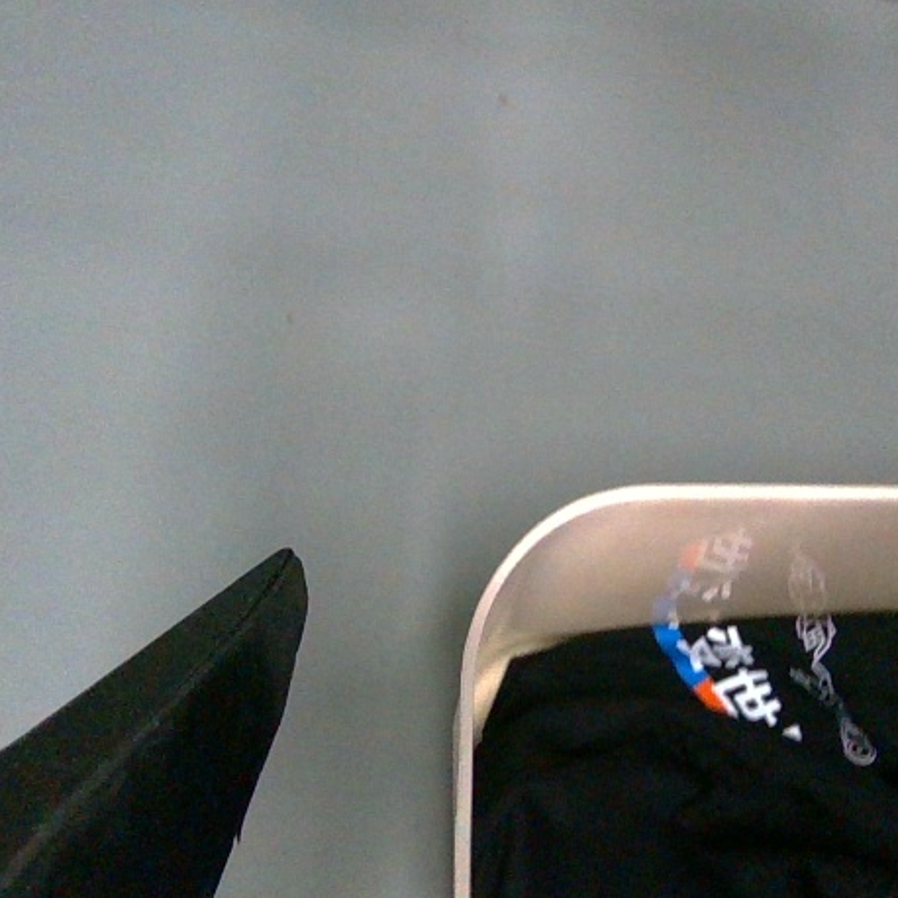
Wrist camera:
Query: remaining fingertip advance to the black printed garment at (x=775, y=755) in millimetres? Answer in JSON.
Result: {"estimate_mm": 178}
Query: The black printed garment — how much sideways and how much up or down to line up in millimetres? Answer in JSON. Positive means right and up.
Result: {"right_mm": 104, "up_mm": -263}
